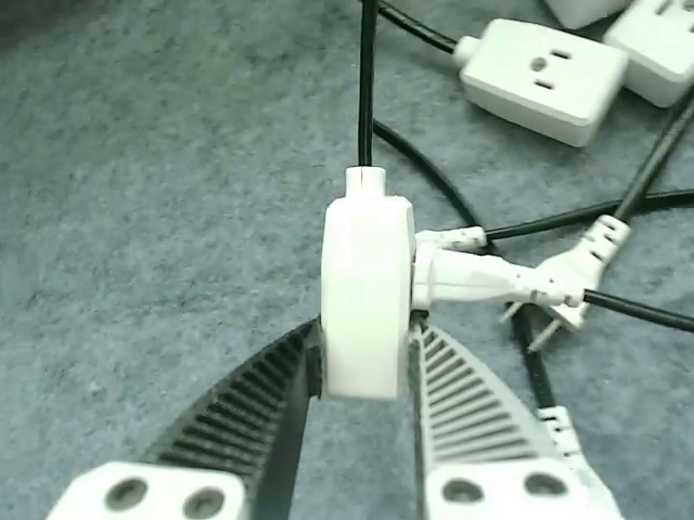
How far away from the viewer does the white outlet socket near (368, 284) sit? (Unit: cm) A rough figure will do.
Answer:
~12 cm.
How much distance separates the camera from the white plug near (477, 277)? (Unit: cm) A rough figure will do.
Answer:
~12 cm.
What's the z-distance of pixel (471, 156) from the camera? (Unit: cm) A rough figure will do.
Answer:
~19 cm.
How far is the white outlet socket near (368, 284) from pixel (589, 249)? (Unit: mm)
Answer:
~85 mm.
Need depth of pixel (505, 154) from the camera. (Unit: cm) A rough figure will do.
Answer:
~18 cm.
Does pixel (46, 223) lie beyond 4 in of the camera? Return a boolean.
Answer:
True
